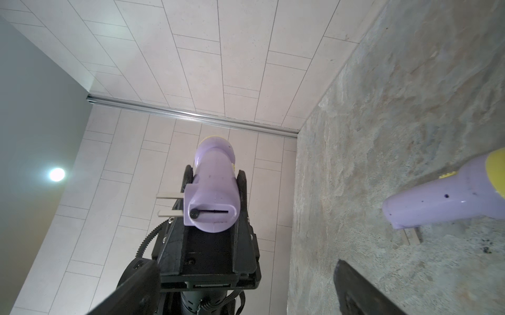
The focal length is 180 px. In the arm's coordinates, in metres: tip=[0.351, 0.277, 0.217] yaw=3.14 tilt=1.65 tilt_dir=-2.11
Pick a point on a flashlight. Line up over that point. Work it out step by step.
Flashlight: pixel (216, 174)
Where the gripper would land: right of the picture
Gap right in the picture ≈ 0.044 m (measured in the arm's xy plane; from this camera angle, the point appears left of the landing spot)
Gap up in the picture ≈ 0.041 m
Picture right, in the arm's axes = (cos(yaw), sin(yaw)) = (cos(3.14), sin(3.14)) = (-1.000, 0.002)
Picture up, in the arm's axes = (-sin(yaw), cos(yaw)) = (-0.002, -1.000)
Move = gap right * picture right + gap up * picture up = 0.044 * (-1.000, 0.002) + 0.041 * (-0.002, -1.000) = (-0.044, -0.041) m
Target = tip + move = (0.351, 0.277) + (-0.044, -0.041) = (0.307, 0.236) m
Distance to move = sqrt((-0.044)^2 + (-0.041)^2) = 0.060 m
Lined up before moving (within 0.02 m)? 0.060 >= 0.02, so no
